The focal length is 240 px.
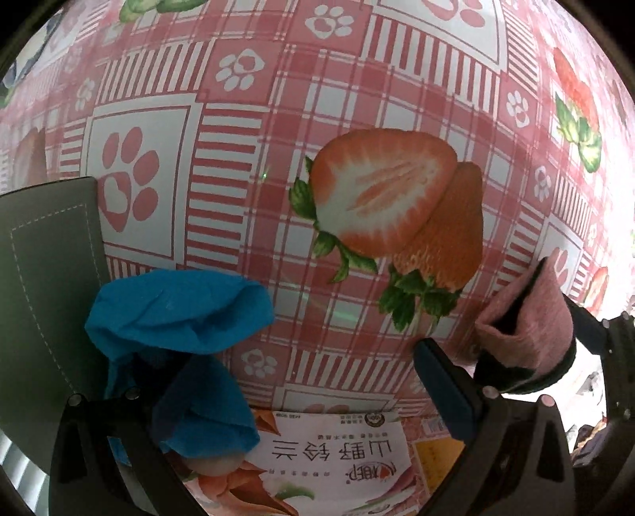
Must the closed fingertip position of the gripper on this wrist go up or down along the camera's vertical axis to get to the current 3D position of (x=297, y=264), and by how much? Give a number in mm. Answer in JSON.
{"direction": "up", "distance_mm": 37}

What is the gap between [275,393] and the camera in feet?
0.41

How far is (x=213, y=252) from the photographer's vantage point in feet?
0.30

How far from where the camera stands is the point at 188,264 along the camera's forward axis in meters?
0.09

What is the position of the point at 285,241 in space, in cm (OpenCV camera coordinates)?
(-1.0, -1.0, 9.0)

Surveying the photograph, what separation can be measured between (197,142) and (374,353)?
12.1cm

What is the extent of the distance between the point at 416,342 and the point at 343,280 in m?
0.05

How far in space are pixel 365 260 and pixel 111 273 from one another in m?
0.13

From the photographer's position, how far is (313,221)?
8.7cm

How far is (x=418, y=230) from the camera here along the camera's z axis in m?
0.09

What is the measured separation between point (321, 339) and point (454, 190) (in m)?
0.09

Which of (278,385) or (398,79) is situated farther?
(278,385)

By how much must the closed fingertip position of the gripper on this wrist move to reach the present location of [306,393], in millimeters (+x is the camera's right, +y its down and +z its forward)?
(-2, 34, -8)

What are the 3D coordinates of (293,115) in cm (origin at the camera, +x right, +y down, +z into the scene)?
(-0.7, -5.4, 7.2)

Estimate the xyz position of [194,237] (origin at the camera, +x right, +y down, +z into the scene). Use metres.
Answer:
(-0.047, -0.013, 0.090)

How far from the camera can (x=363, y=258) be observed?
0.304 feet

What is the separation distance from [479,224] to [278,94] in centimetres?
9.6

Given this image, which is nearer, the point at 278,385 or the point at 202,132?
the point at 202,132

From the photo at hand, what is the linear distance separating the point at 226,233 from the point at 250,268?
17 millimetres

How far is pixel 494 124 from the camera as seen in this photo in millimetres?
68

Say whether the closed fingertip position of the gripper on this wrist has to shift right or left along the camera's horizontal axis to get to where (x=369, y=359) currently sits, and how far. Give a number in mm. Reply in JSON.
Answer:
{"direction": "right", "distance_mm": 29}

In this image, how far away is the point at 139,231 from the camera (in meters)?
0.09

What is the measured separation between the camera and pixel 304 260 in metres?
0.09

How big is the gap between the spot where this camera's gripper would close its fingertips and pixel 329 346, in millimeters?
23

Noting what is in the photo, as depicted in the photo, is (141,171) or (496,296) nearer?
(141,171)
